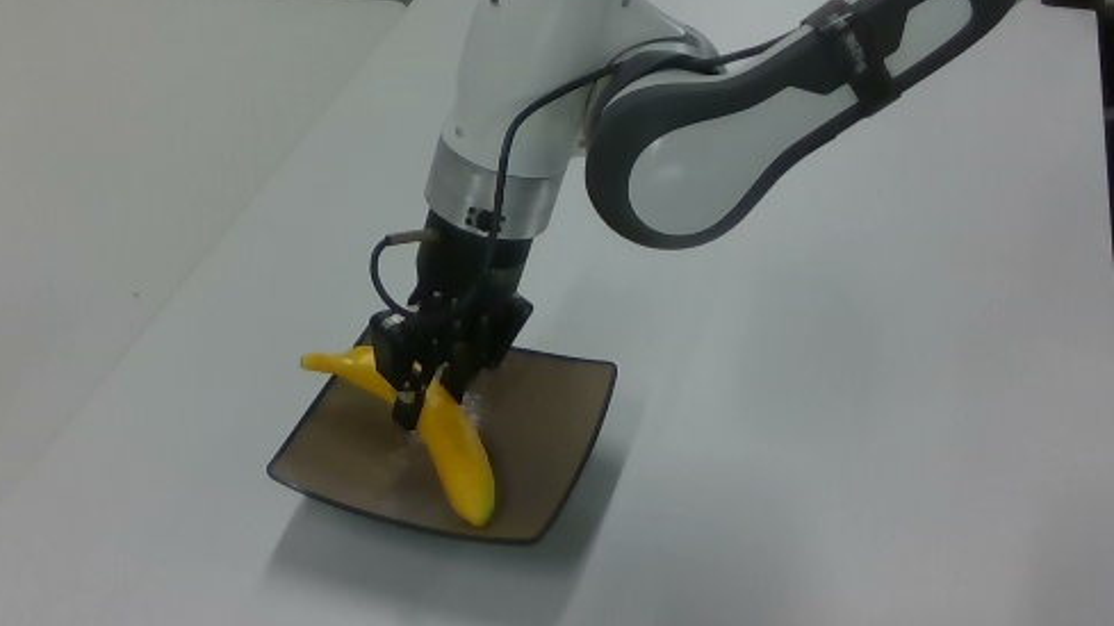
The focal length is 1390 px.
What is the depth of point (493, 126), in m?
0.868
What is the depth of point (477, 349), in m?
0.998
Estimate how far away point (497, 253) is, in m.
0.918
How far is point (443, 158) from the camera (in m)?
0.901
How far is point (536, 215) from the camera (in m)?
0.904
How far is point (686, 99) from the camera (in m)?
0.778
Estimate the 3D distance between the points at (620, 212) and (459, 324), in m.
0.192
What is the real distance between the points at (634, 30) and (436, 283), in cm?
21.2
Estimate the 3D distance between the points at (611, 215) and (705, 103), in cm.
8.5
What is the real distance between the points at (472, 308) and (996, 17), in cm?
38.2
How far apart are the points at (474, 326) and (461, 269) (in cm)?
7.3
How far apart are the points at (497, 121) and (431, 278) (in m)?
0.129
